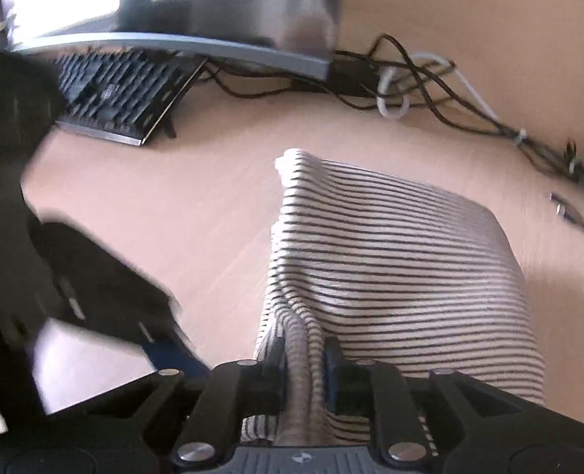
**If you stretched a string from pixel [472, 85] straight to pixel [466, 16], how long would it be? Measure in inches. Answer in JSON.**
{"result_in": 3.1}

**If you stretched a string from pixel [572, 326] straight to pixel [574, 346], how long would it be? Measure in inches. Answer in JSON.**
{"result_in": 0.6}

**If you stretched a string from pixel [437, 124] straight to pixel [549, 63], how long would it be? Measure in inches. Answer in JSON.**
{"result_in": 6.0}

